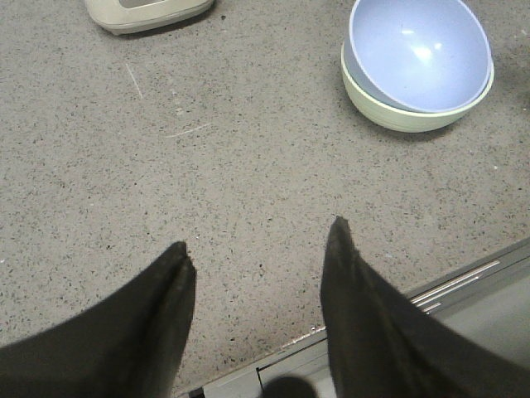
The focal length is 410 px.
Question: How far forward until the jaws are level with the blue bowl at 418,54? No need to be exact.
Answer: 33 centimeters

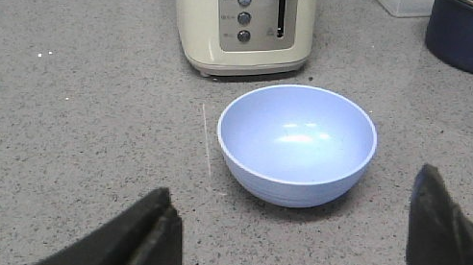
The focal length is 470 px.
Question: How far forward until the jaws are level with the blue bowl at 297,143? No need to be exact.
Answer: 32 centimeters

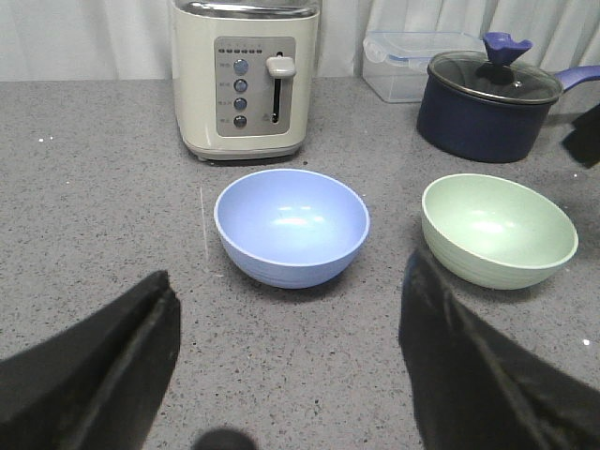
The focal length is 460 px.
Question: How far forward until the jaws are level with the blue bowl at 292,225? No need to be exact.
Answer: 32 centimeters

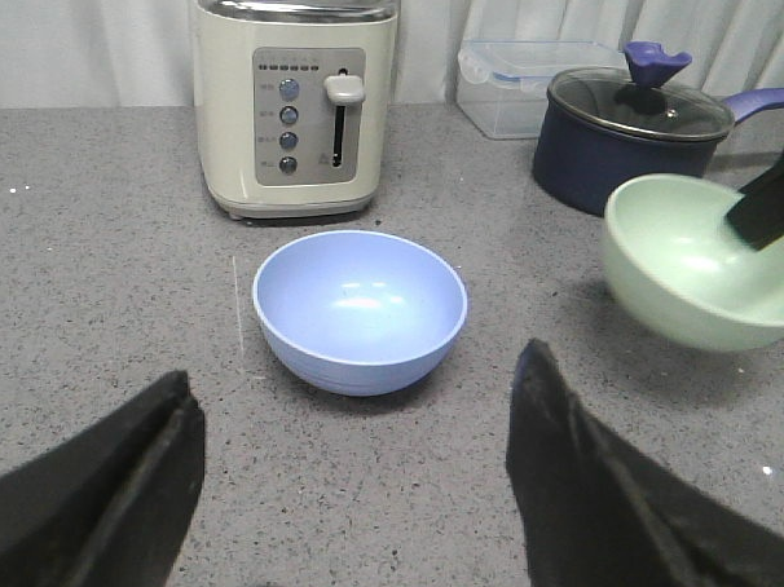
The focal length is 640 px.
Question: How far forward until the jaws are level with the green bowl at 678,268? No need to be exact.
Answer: 32 centimeters

